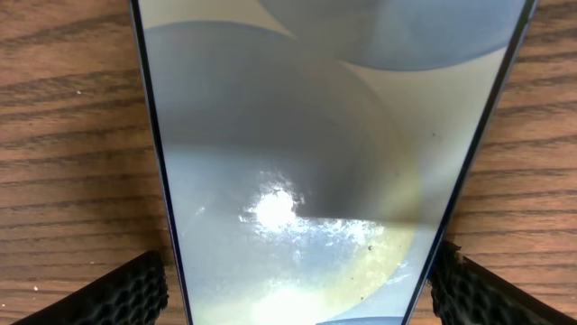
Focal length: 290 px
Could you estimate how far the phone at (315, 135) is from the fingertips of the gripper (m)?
0.05
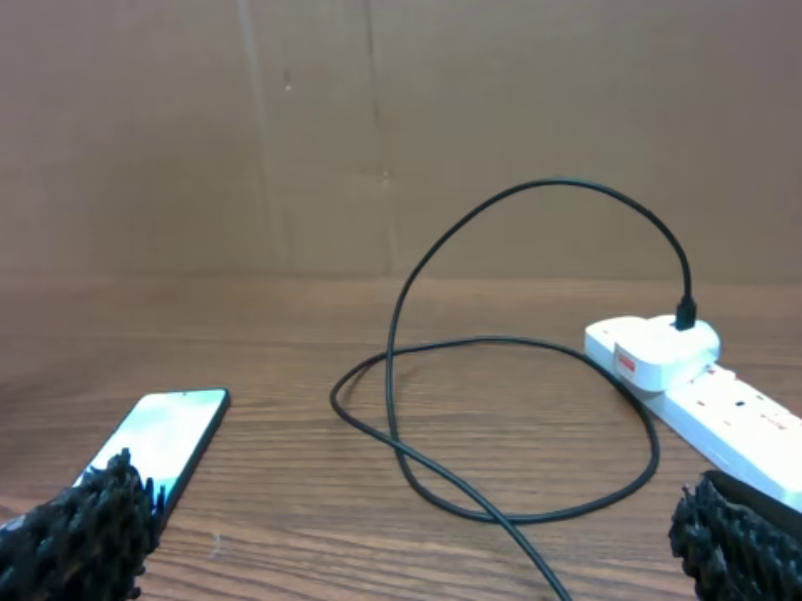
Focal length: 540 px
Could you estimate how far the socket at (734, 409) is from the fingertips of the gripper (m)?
0.33
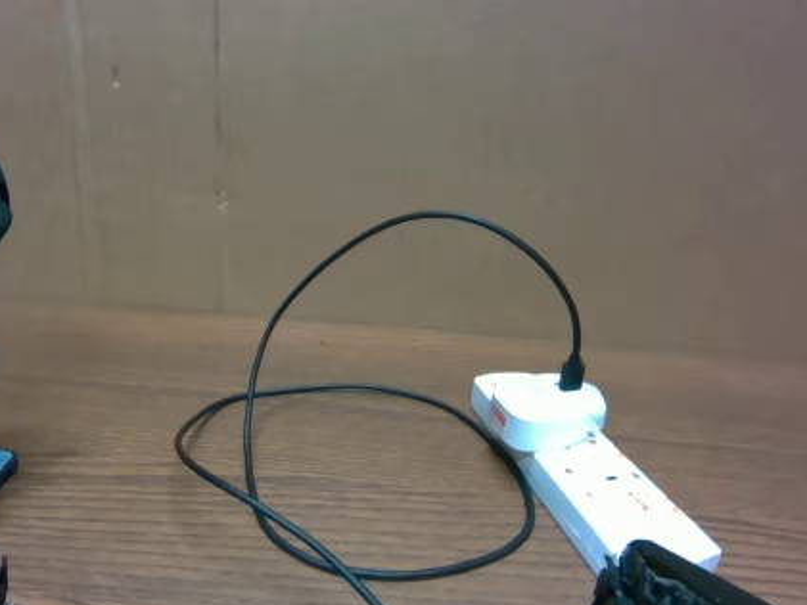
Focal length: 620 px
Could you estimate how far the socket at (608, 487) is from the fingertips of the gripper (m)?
0.33
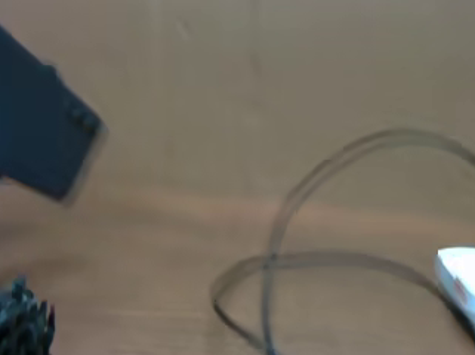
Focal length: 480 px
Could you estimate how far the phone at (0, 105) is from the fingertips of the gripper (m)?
0.29
